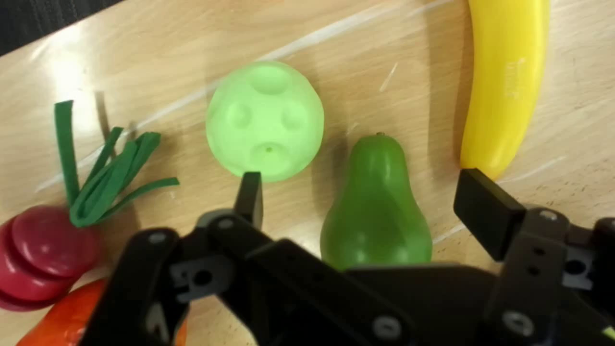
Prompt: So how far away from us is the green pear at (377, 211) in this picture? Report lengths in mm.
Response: 183 mm.

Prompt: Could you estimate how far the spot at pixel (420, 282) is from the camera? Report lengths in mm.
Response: 87 mm.

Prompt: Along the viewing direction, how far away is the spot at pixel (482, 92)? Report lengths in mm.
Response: 197 mm.

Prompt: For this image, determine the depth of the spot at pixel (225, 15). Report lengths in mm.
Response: 203 mm.

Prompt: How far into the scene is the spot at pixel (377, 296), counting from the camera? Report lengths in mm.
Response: 74 mm.

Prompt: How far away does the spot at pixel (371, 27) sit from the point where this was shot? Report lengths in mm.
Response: 206 mm.

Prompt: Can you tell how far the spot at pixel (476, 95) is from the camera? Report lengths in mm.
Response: 201 mm.

